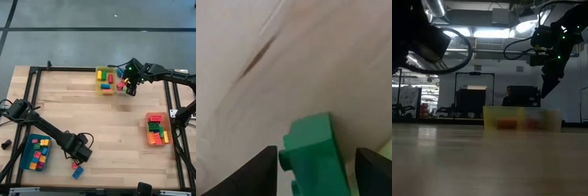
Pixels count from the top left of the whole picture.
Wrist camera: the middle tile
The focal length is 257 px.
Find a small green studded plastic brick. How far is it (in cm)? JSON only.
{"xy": [317, 164], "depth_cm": 10.4}
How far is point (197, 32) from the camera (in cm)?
12.0
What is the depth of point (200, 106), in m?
0.132
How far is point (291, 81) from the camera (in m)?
0.124
